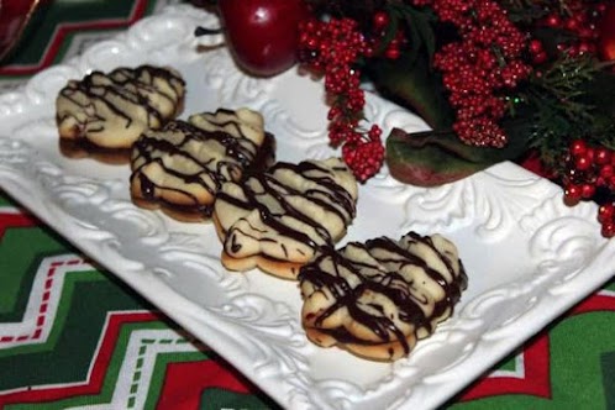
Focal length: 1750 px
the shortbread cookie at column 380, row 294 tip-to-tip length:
5.8 cm
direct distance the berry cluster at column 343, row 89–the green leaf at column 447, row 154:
4.6 cm
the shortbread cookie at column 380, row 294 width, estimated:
4.1 cm
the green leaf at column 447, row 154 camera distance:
65.2 cm
